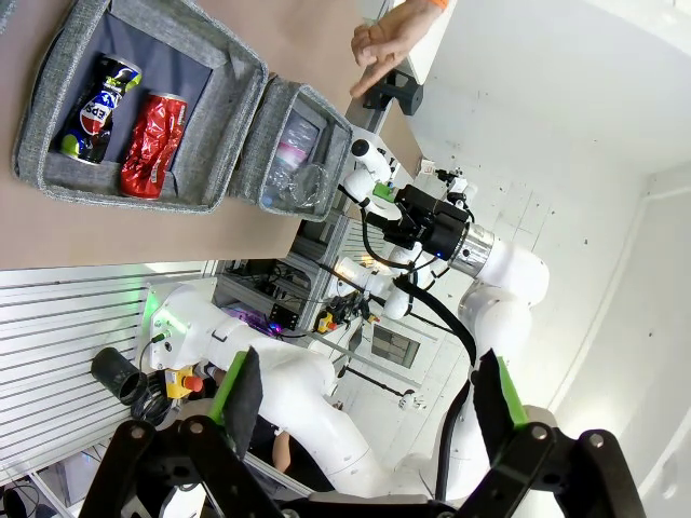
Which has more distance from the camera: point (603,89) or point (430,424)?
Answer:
point (430,424)
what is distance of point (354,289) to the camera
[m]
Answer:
2.09
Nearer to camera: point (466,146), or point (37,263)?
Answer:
point (37,263)
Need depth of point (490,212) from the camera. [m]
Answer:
3.39
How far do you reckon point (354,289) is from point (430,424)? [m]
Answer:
2.10
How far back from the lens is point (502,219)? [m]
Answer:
3.35
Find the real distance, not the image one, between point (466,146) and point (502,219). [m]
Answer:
0.75
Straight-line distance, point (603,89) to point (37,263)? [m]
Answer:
2.89
